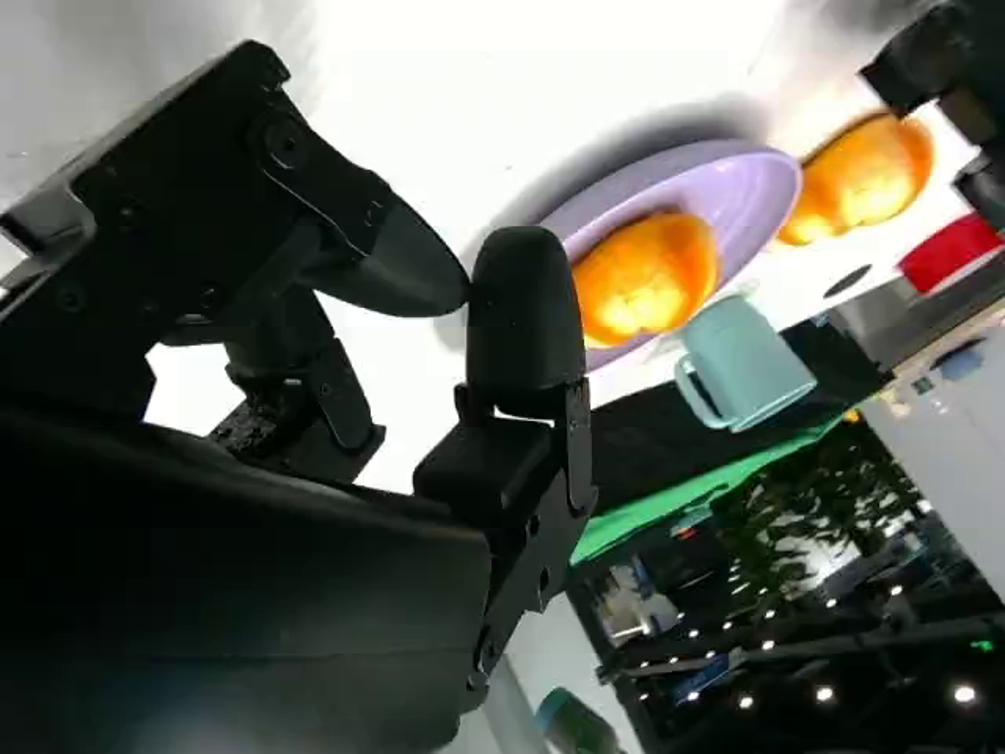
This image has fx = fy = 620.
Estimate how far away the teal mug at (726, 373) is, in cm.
50.5
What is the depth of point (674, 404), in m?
1.000
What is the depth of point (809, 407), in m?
1.063
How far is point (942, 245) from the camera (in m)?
0.669
